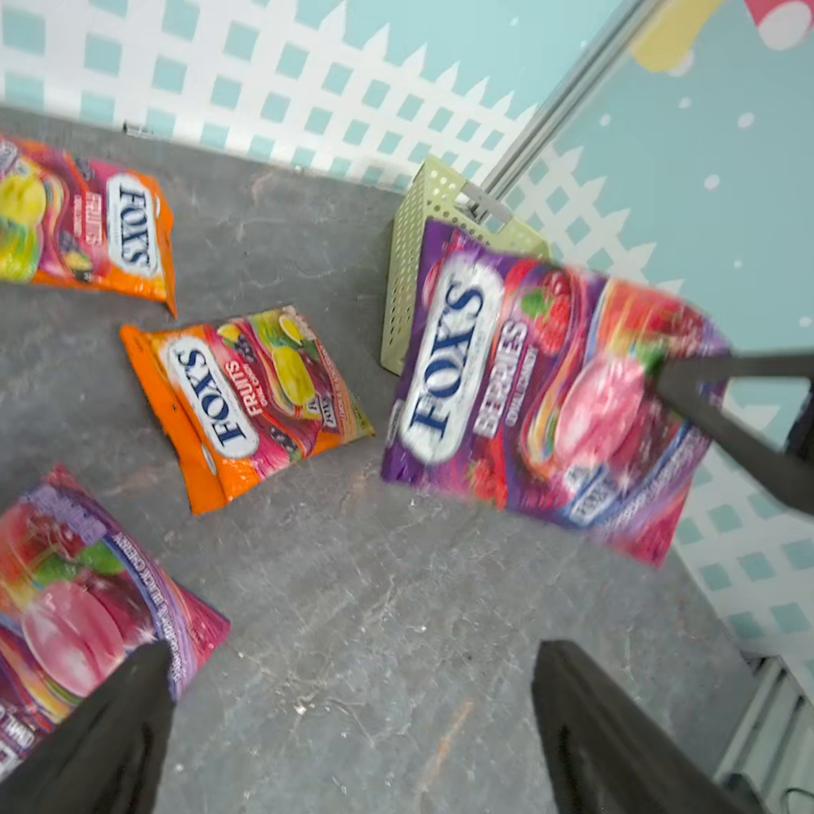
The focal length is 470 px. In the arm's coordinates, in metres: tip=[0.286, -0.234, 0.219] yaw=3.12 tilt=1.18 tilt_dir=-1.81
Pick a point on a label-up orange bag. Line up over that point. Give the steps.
Label-up orange bag: pixel (253, 404)
Going straight down, the gripper lands at: (152, 745)
Offset right in the image ≈ 0.021 m
Offset up in the image ≈ 0.200 m
Image right, in the arm's axes = (cos(yaw), sin(yaw)) = (cos(3.12), sin(3.12)) = (-1.000, 0.022)
Image up, in the arm's axes = (-sin(yaw), cos(yaw)) = (-0.022, -1.000)
Move = offset right * image right + offset up * image up = 0.021 * (-1.000, 0.022) + 0.200 * (-0.022, -1.000) = (-0.025, -0.200) m
Goal = tip + move = (0.286, -0.234) + (-0.025, -0.200) = (0.261, -0.434) m
Length of the move = sqrt((-0.025)^2 + (-0.200)^2) = 0.202 m
Lined up before the move (within 0.02 m)? 0.202 >= 0.02, so no
